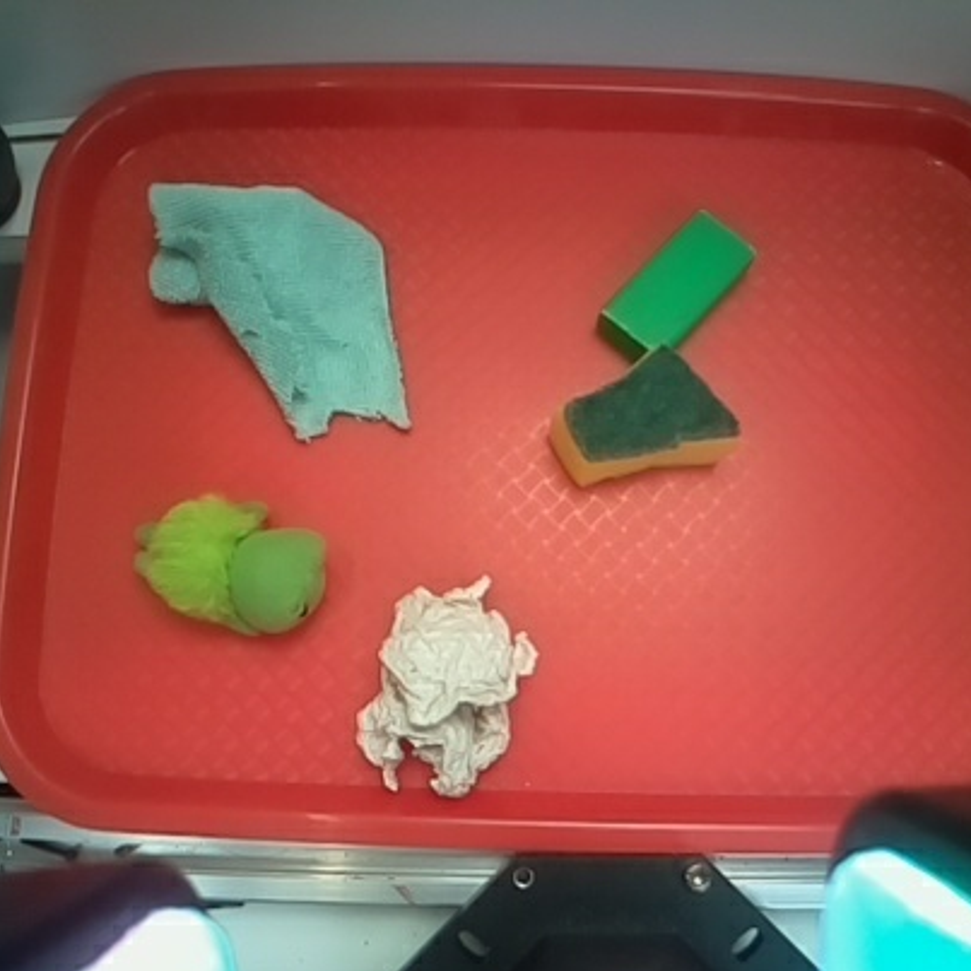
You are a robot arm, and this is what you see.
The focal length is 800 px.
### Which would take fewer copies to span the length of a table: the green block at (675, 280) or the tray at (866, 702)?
The tray

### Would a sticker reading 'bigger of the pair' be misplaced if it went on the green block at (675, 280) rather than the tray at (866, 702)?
Yes

